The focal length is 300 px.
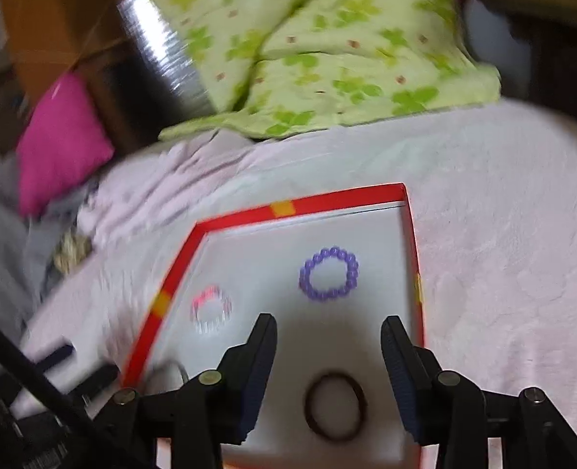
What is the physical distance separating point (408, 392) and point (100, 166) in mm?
887

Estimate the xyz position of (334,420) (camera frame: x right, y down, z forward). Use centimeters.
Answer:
(2.8, 12.6, 17.2)

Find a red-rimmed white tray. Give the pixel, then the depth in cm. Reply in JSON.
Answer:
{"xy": [345, 195], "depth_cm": 30.9}

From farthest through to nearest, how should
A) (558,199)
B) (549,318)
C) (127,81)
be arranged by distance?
(127,81) → (558,199) → (549,318)

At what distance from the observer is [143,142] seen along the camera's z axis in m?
0.910

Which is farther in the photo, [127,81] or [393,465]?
[127,81]

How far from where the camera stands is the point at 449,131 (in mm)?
398

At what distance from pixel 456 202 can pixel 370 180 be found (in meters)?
0.117

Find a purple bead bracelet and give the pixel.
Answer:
[330, 274]

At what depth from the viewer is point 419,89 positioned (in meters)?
0.480

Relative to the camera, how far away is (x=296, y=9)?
0.627 meters

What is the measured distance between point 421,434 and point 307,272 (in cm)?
22.2

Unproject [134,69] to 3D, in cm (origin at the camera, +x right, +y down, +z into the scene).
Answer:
(-57.6, -59.3, 85.6)

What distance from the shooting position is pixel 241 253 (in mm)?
338

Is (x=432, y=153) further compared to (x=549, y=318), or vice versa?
(x=432, y=153)

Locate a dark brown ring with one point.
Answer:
[335,406]

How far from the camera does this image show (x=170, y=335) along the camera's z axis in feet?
0.949

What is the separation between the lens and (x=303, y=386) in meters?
0.199

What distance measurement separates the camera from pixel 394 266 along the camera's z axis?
0.806ft

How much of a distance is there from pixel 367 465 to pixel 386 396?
50mm
